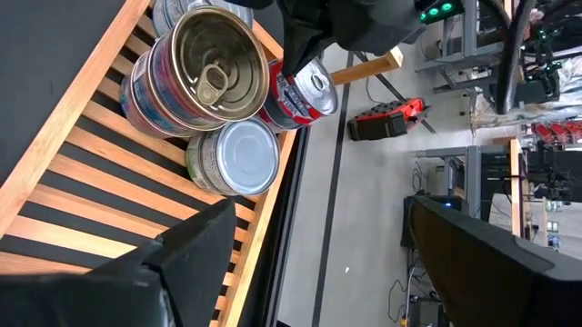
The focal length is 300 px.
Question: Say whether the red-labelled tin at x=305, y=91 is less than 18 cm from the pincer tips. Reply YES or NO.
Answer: NO

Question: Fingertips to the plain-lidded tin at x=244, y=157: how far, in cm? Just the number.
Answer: 20.9

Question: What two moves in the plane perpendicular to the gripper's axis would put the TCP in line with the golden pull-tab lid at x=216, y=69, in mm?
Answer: left by 65 and up by 43

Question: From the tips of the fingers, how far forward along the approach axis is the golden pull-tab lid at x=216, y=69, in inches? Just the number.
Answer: 5.4

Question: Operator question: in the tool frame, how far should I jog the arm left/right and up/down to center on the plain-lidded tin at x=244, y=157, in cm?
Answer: left by 5.8 and down by 4.8

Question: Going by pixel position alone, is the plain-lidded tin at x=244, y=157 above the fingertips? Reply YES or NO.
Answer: YES

